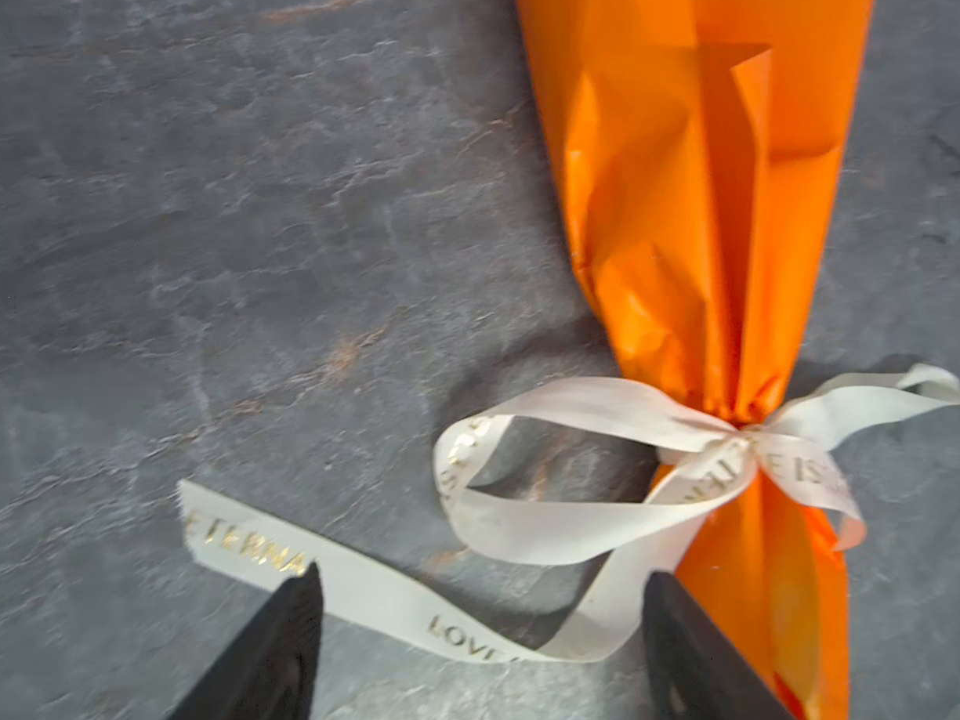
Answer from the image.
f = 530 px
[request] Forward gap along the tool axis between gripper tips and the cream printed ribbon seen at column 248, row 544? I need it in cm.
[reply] The remaining forward travel before the fingers are even with the cream printed ribbon seen at column 248, row 544 is 10.1 centimetres.
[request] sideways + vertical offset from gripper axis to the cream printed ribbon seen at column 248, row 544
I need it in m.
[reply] The alignment correction needed for the cream printed ribbon seen at column 248, row 544 in the gripper's own frame is 0.093 metres to the left and 0.100 metres down.
